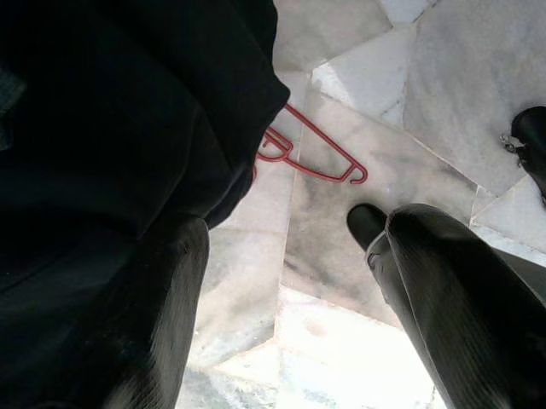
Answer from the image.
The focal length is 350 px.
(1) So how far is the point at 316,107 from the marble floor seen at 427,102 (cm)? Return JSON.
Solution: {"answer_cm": 18.7}
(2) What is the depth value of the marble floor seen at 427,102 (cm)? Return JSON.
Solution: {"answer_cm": 58.2}
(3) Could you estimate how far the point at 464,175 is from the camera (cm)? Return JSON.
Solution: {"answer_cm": 58.5}
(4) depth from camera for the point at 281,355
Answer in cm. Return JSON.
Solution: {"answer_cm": 67.9}
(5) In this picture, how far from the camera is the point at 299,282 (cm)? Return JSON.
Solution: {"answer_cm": 65.4}
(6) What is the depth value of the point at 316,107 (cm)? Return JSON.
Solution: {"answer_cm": 61.2}
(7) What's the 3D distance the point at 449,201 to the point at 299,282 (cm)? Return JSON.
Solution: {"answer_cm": 30.5}
